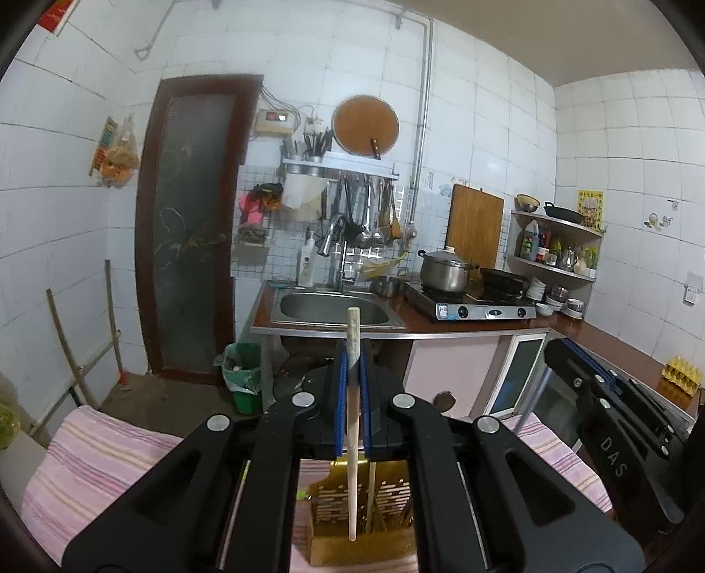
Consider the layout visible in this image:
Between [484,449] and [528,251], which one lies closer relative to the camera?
[484,449]

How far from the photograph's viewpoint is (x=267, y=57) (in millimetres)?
1072

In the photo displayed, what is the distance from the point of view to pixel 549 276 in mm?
1673

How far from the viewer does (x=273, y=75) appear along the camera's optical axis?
111.6 cm

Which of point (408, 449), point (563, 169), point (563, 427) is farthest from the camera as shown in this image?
point (563, 169)

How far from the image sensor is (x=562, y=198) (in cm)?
164.4

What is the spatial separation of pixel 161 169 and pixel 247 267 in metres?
0.77

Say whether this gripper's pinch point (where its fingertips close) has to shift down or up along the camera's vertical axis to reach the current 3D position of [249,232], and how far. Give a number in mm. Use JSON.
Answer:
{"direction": "up", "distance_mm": 261}

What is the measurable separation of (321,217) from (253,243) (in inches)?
14.11

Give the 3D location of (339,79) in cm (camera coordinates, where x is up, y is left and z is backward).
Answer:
(111.0, 7.6, -119.8)

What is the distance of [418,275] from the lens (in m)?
1.50

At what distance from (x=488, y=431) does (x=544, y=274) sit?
217.5 cm

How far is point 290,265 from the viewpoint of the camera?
1407mm

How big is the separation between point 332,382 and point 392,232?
53.97 inches

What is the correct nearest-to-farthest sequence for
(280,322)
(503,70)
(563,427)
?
(280,322) → (563,427) → (503,70)

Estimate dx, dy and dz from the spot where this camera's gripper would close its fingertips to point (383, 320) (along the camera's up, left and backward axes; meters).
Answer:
(-0.124, -0.123, -0.963)

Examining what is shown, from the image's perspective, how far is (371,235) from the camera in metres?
1.35

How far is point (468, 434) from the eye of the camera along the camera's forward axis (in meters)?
0.07

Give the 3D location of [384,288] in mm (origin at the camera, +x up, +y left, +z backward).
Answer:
(-37, -166, -1449)

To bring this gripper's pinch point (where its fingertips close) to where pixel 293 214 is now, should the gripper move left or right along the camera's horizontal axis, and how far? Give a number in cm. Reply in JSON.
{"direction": "left", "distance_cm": 27.7}

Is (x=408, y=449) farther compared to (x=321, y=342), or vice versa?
(x=321, y=342)

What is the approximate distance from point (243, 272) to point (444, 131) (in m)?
1.42

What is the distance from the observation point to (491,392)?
1.26 metres

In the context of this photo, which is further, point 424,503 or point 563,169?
point 563,169

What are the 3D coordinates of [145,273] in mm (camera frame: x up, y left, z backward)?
(46, 1208, -1247)

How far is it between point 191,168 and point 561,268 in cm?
232.6

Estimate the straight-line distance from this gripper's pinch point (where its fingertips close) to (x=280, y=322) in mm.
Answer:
848
